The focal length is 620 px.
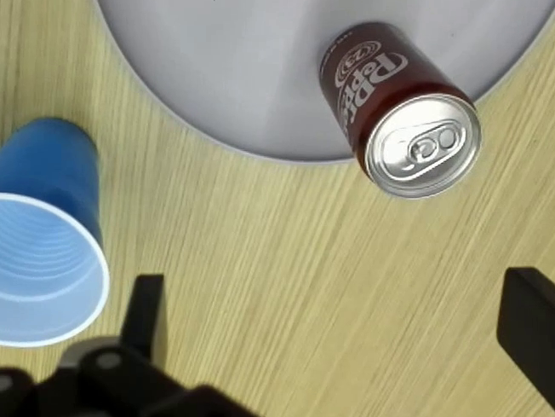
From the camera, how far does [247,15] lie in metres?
0.353

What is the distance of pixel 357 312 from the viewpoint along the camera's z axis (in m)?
0.484

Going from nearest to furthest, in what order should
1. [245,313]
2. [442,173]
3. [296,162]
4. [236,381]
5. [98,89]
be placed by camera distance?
1. [442,173]
2. [98,89]
3. [296,162]
4. [245,313]
5. [236,381]

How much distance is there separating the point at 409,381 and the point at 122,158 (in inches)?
12.18

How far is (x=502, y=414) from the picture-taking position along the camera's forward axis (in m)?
0.568

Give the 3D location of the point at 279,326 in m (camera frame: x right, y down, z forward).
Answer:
(0.001, 0.091, 0.481)

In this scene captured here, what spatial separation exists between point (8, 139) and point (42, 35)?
6.4cm

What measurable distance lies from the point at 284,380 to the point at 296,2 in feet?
0.991

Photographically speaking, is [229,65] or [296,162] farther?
[296,162]

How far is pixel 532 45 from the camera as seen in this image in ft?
1.228

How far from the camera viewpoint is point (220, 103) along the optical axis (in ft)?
1.224

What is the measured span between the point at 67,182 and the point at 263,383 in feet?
0.911

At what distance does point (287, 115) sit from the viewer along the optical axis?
1.264ft

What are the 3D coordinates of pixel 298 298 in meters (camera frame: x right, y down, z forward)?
(0.015, 0.067, 0.468)

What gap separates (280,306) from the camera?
471mm

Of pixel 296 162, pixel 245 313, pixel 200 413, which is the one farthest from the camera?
pixel 245 313

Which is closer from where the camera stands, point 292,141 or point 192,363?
point 292,141

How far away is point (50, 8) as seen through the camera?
33.7cm

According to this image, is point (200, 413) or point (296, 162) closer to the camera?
point (200, 413)

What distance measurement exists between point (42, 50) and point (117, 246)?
140 millimetres

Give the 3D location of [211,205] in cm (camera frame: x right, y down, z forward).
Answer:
(-4.5, -0.2, 41.6)

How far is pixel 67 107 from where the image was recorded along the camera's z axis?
0.367 m

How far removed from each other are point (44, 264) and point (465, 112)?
238 mm
